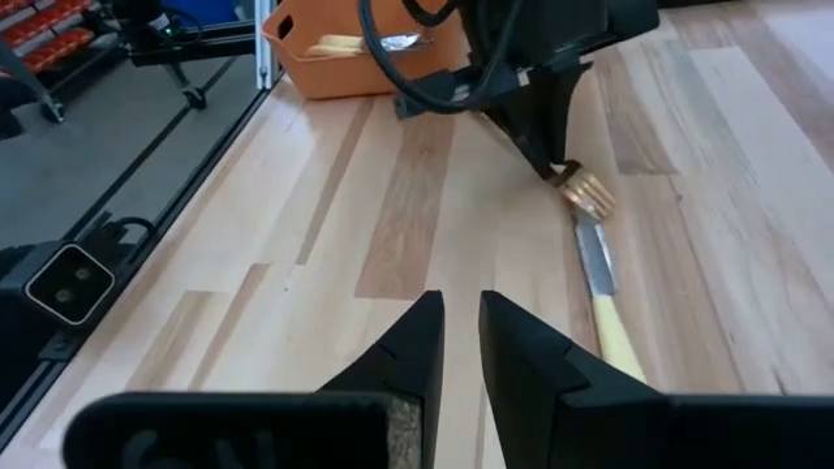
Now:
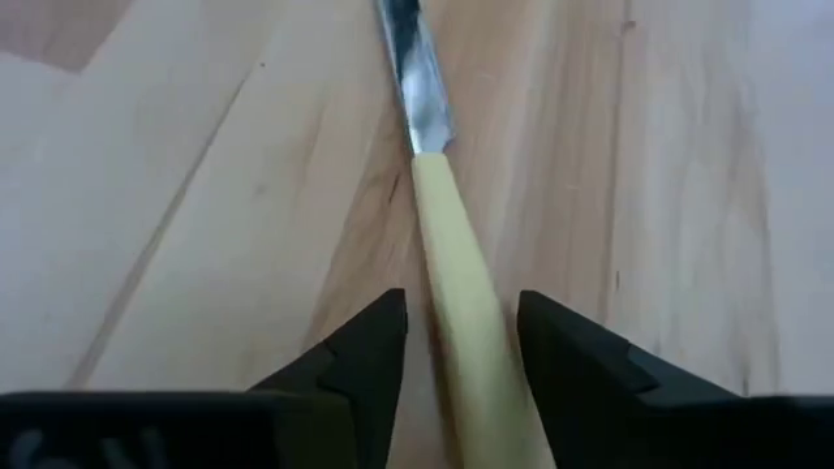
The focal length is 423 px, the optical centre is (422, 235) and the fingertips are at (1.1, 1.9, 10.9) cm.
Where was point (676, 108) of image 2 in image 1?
[729, 236]
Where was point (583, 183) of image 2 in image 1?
[688, 289]
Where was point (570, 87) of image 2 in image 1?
[658, 240]
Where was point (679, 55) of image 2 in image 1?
[717, 205]
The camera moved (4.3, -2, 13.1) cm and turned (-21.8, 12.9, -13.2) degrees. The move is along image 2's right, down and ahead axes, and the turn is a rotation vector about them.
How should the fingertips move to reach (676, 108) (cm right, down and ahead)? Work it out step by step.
In image 1: (729, 236)
Lens distortion: small
With the camera's turn undone = (729, 236) rotated by (21.8, -12.9, 13.2) degrees = (621, 135)
Disparity in x = 621 − 676 = -55 px
Pixels from centre = 621 − 422 = 199 px
Depth = (focal length × move right − pixels from centre × move ahead) / disparity = (423 × 4.3 − 199 × 13.1) / (-55) = (1818.9 − 2606.9) / (-55) = -788 / (-55) = 14.3 cm
Right of the camera ≈ 8.7 cm
Down from the camera ≈ -4.4 cm
Offset = (right, down, depth) − fingertips = (8.7, -4.4, 14.3) − (1.1, 1.9, 10.9) = (7.6, -6.3, 3.4) cm
Would the fingertips close on that exact spot? no
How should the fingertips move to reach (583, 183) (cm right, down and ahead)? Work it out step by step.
In image 1: (688, 289)
Lens distortion: small, but the shift is too small to rely on once the turn is undone
Depth ≈ 13.4 cm
Right of the camera = (x − centre x) × depth / focal length = (583 − 422) × 13.4 / 423 = 5.1 cm
Down from the camera = (y − centre y) × depth / focal length = (183 − 235) × 13.4 / 423 = -1.6 cm
Offset = (right, down, depth) − fingertips = (5.1, -1.6, 13.4) − (1.1, 1.9, 10.9) = (4.0, -3.5, 2.5) cm
Would the fingertips close on that exact spot? no
